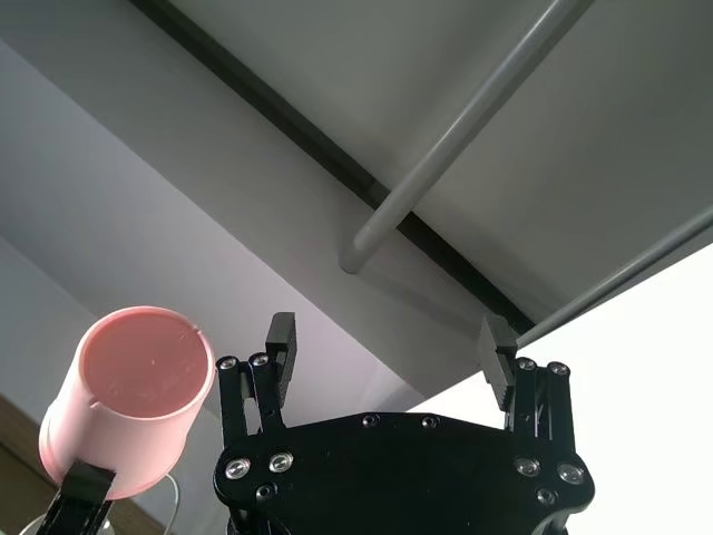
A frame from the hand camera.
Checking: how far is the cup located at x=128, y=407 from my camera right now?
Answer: 16.9 centimeters
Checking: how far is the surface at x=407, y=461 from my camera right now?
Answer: 10.7 centimeters
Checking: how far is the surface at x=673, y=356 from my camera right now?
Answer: 31.8 centimeters
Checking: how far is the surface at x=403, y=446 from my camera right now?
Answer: 11.1 centimeters
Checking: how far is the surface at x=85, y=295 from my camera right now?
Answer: 105.7 centimeters
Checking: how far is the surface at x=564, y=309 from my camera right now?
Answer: 76.8 centimeters
